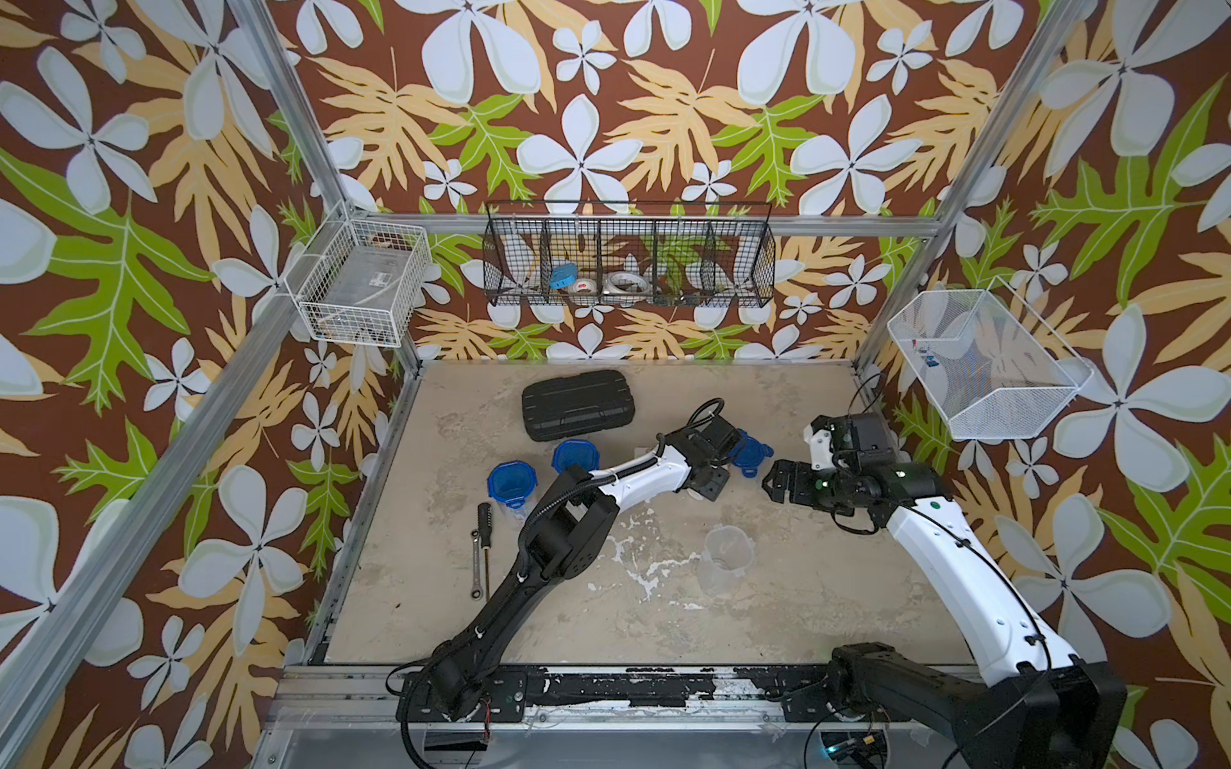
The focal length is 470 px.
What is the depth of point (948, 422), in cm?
72.6
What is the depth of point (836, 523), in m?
0.66
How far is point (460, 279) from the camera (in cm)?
107.4
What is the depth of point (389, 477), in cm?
102.1
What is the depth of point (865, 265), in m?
1.05
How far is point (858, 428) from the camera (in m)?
0.61
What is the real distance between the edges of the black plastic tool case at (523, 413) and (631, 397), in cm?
25.0
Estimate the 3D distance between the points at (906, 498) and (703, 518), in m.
0.47
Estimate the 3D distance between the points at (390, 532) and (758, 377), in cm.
92.1
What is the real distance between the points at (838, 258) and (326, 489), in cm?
116.3
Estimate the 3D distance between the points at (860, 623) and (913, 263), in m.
0.76
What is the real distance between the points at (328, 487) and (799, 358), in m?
1.15
